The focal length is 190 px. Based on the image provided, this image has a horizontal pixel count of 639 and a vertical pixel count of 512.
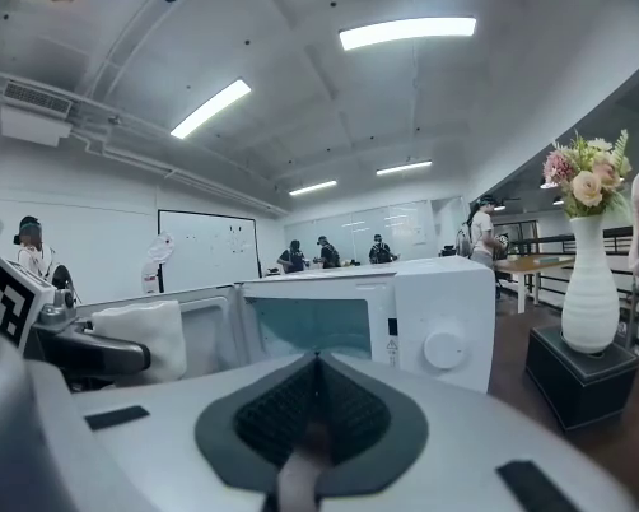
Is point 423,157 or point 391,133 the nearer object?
point 391,133

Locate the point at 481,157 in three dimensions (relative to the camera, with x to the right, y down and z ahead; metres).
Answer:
(3.554, -2.180, 3.218)

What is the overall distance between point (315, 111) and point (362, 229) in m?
3.129

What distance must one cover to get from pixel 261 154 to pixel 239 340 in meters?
4.864

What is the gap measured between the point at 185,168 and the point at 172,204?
0.701 m

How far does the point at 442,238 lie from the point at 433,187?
136.8 cm

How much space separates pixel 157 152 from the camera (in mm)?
2473

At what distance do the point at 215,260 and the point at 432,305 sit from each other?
2.259 meters

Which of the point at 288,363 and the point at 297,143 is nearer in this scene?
the point at 288,363

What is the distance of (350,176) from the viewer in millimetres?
5243

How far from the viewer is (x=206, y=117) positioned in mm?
1775

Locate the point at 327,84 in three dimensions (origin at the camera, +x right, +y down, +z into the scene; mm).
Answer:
(139, -2795, 2538)

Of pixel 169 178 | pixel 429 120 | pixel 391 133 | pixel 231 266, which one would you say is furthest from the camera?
pixel 391 133

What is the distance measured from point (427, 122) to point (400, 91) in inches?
49.17

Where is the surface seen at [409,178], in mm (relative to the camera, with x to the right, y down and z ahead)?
(2416, -2083, 4728)

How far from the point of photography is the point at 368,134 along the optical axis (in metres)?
4.004

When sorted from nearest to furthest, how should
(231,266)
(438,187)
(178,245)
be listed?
1. (178,245)
2. (231,266)
3. (438,187)

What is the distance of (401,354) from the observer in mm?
188

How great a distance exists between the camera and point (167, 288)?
1544 millimetres

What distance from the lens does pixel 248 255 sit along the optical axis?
241.3 cm

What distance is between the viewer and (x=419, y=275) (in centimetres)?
17.7

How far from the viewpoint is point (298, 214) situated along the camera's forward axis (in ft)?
18.899

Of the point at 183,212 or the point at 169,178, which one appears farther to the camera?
the point at 169,178
